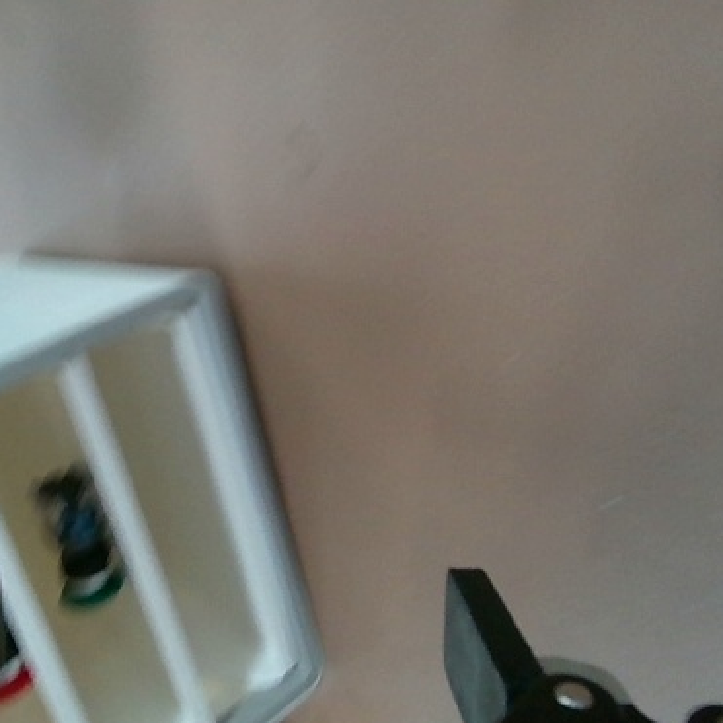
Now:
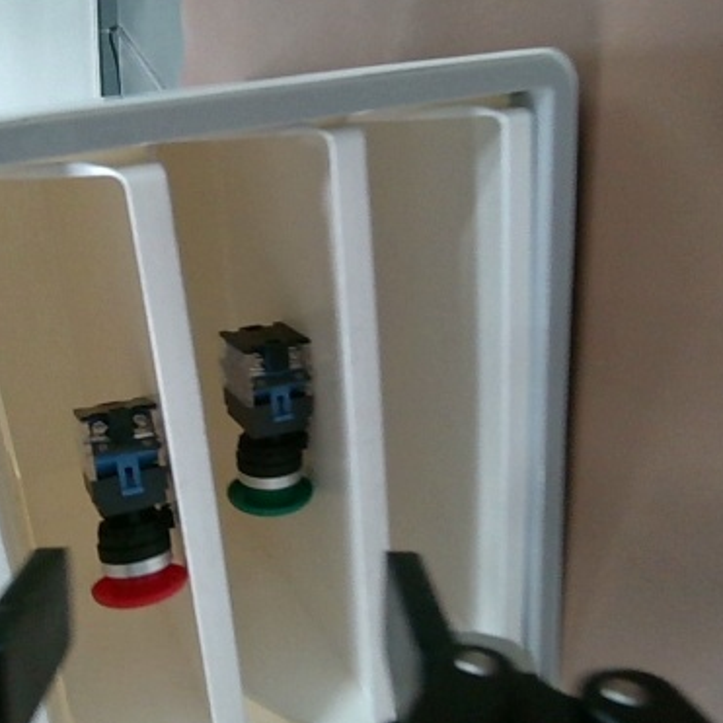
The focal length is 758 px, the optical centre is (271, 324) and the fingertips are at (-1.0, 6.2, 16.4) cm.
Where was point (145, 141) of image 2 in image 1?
out of view
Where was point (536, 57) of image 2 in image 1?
[187, 281]
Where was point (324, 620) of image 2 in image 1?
[154, 668]
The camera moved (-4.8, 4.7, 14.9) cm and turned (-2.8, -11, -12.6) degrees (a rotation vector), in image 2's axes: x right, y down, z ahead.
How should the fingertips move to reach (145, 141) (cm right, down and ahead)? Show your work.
In image 1: out of view, so can't triangulate
Estimated depth ≈ 21.1 cm
Right of the camera = (x - centre x) * depth / focal length = (145 - 271) * 21.1 / 758 = -3.5 cm
Down from the camera = (y - centre y) * depth / focal length = (141 - 324) * 21.1 / 758 = -5.1 cm
From the fingertips = (right, down, depth) - fingertips = (-3.5, -5.1, 21.1) - (-1.0, 6.2, 16.4) = (-2.5, -11.3, 4.7) cm
Between the fingers? no
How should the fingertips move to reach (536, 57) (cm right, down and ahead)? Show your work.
In image 1: (187, 281)
Lens distortion: small
Corrected for the turn = (187, 281) rotated by (2.8, 11, 12.6) degrees = (347, 243)
Parallax in x = 347 - 536 = -189 px
Pixels from centre = 347 - 271 = 76 px
Depth = (focal length * move right - pixels from centre * move ahead) / parallax = (758 * (-4.8) - 76 * 14.9) / (-189) = (-3638.4 - 1132.4) / (-189) = -4770.8 / (-189) = 25.2 cm
Right of the camera = (x - centre x) * depth / focal length = (536 - 271) * 25.2 / 758 = 8.8 cm
Down from the camera = (y - centre y) * depth / focal length = (57 - 324) * 25.2 / 758 = -8.9 cm
From the fingertips = (right, down, depth) - fingertips = (8.8, -8.9, 25.2) - (-1.0, 6.2, 16.4) = (9.8, -15.1, 8.8) cm
Between the fingers? no
